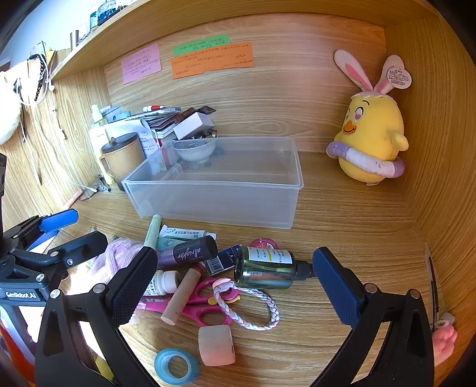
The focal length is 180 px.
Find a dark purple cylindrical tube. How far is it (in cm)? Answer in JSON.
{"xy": [190, 253], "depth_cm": 18.3}
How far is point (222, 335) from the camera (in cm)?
11.4
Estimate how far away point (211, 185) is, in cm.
21.5
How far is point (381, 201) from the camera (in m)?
0.251
